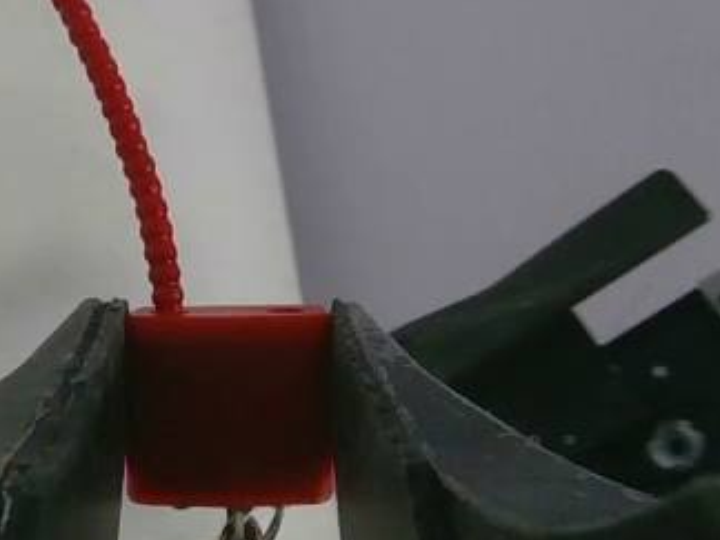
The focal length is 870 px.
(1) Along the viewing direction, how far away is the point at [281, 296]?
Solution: roughly 66.2 centimeters
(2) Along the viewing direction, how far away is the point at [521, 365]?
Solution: roughly 26.7 centimeters
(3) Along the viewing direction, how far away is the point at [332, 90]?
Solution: roughly 72.2 centimeters
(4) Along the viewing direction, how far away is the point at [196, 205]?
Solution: roughly 54.4 centimeters
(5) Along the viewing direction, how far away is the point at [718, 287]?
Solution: roughly 29.0 centimeters
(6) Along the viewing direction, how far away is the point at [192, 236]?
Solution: roughly 53.1 centimeters
